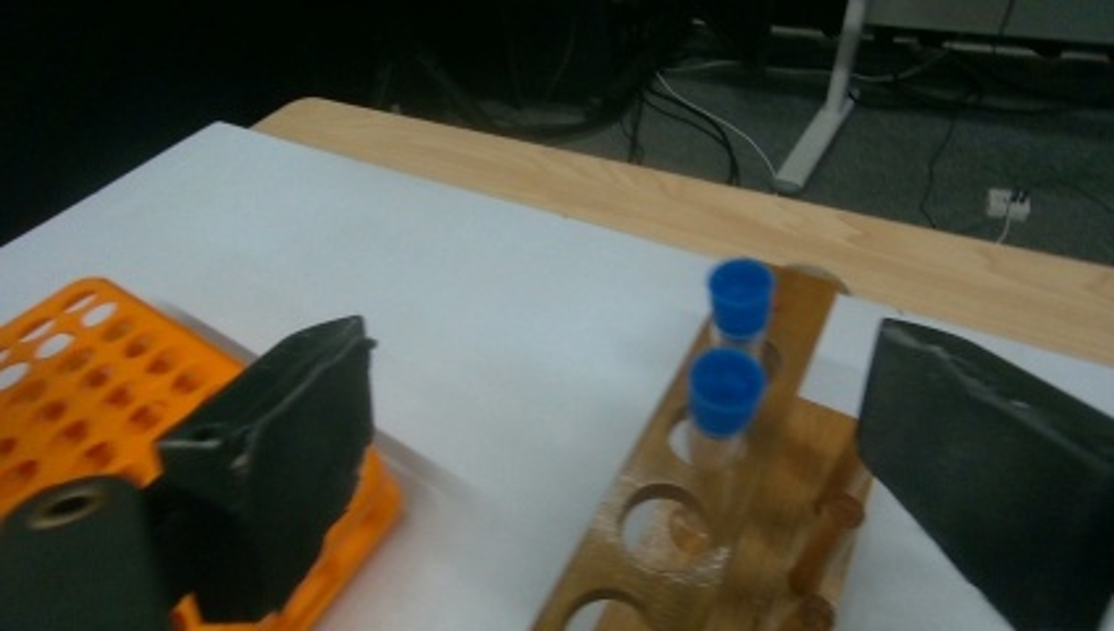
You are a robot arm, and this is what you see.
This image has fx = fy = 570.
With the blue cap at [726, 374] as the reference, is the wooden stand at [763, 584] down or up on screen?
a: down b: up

a

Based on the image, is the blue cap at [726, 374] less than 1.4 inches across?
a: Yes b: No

a

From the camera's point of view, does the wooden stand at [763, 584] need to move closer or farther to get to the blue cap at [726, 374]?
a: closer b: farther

a

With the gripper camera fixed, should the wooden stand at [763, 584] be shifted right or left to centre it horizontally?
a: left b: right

a

